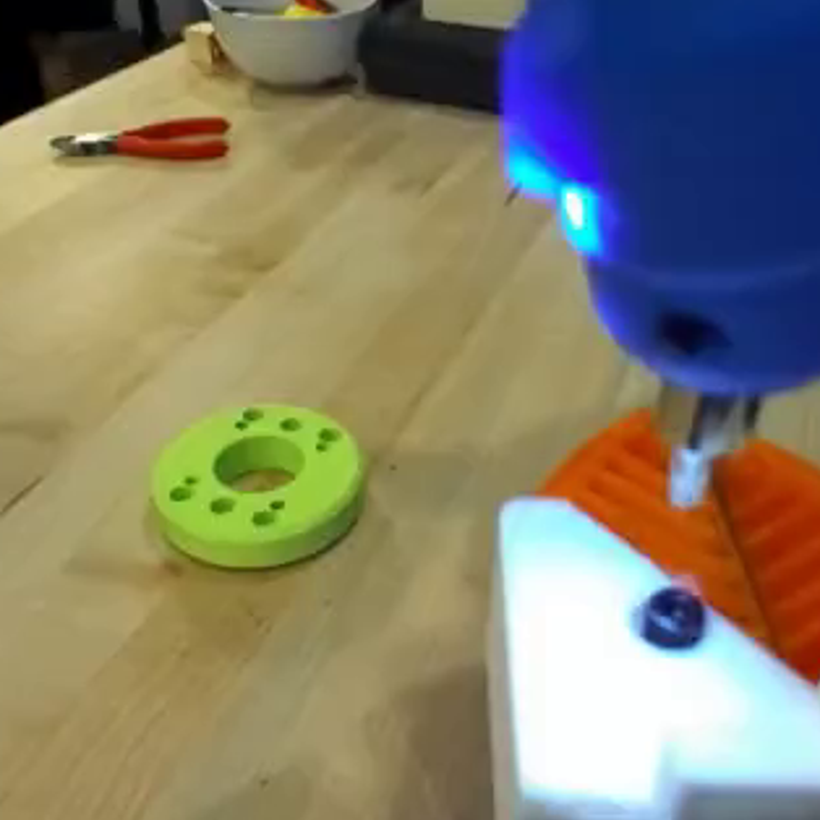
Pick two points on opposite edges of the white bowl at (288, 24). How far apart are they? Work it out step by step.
True span ≈ 12.1 cm
Edges: (215, 31), (359, 31)
Apparent span = 359 - 215 = 144 px
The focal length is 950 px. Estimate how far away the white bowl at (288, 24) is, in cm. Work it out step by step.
Distance from the camera = focal length × true span / apparent span = 950 × 12.1 / 144 = 79.8 cm
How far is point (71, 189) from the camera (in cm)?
67.2
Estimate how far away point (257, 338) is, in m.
0.518
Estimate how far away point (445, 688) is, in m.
0.337
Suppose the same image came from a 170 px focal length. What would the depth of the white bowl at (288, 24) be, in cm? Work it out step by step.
Distance from the camera = focal length × true span / apparent span = 170 × 12.1 / 144 = 14.3 cm
